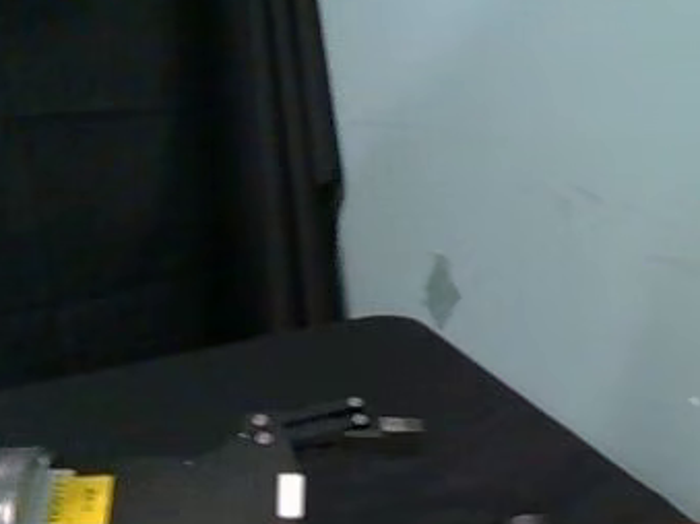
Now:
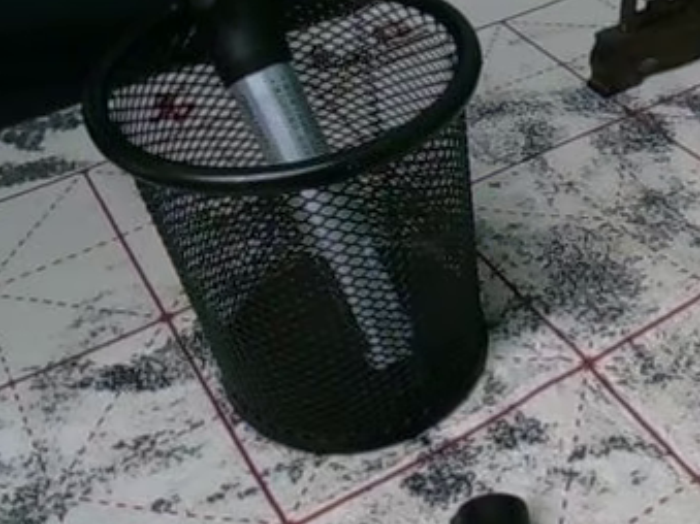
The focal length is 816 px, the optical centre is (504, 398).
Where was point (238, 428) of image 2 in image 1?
out of view
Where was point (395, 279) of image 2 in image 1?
out of view
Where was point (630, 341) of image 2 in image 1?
out of view
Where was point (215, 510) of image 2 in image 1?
out of view
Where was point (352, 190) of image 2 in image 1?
out of view
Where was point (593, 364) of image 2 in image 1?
out of view
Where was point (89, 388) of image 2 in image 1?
out of view
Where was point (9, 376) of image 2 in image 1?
out of view
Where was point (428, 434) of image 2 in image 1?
out of view
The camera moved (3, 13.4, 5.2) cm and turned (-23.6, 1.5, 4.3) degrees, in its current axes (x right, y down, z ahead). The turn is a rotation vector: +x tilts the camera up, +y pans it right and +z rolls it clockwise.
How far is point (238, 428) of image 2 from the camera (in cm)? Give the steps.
In image 1: out of view, so can't triangulate
Depth by eye ≈ 23.9 cm
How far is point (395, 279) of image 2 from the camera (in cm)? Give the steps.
In image 1: out of view, so can't triangulate
Depth by eye ≈ 19.4 cm
